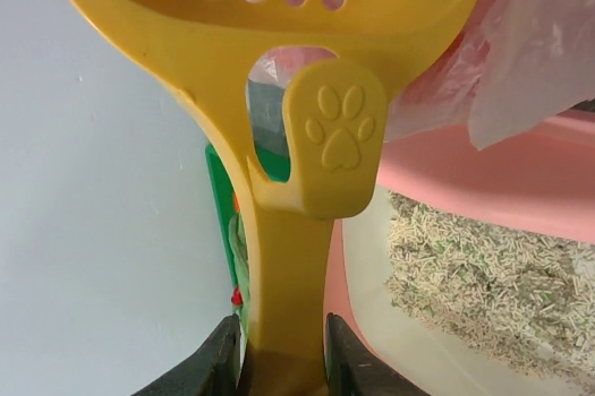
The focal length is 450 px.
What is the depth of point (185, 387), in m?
0.084
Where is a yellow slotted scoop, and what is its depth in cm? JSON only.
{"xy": [201, 44], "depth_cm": 8.4}
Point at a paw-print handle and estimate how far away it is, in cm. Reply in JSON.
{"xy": [334, 101], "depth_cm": 8.4}
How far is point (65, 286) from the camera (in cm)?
60.6
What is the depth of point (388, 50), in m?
0.093
